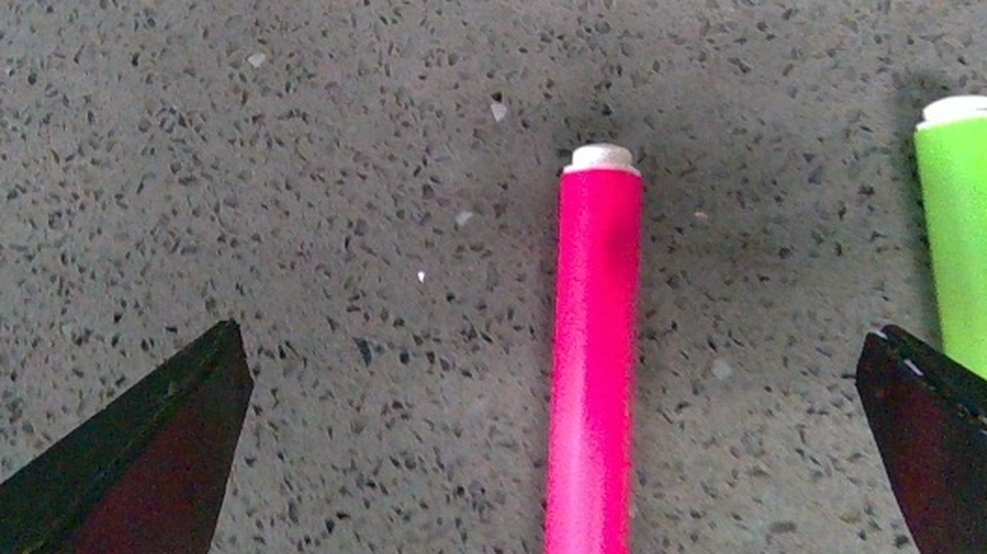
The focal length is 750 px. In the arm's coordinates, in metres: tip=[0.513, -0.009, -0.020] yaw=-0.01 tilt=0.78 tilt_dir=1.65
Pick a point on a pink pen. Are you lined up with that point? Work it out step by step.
Pink pen: pixel (588, 485)
Spot straight below the gripper: (538, 352)
Gap right in the picture ≈ 0.008 m
Gap up in the picture ≈ -0.022 m
Picture right, in the arm's axes = (cos(yaw), sin(yaw)) = (cos(-0.01), sin(-0.01)) = (1.000, -0.010)
Picture up, in the arm's axes = (-sin(yaw), cos(yaw)) = (0.010, 1.000)
Move = gap right × picture right + gap up × picture up = 0.008 × (1.000, -0.010) + (-0.022) × (0.010, 1.000) = (0.008, -0.022) m
New position = tip + move = (0.513, -0.009) + (0.008, -0.022) = (0.521, -0.031) m
Distance to move = √(0.008² + (-0.022)²) = 0.023 m
Lined up (within 0.02 m)? 0.023 ≥ 0.02, so no
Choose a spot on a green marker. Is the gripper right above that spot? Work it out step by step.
Green marker: pixel (961, 146)
Spot straight below the gripper: (538, 352)
Gap right in the picture ≈ 0.079 m
Gap up in the picture ≈ 0.038 m
Picture right, in the arm's axes = (cos(yaw), sin(yaw)) = (cos(-0.01), sin(-0.01)) = (1.000, -0.010)
Picture up, in the arm's axes = (-sin(yaw), cos(yaw)) = (0.010, 1.000)
Move = gap right × picture right + gap up × picture up = 0.079 × (1.000, -0.010) + 0.038 × (0.010, 1.000) = (0.079, 0.037) m
New position = tip + move = (0.513, -0.009) + (0.079, 0.037) = (0.592, 0.028) m
Distance to move = √(0.079² + 0.037²) = 0.087 m
Lined up (within 0.02 m)? 0.087 ≥ 0.02, so no
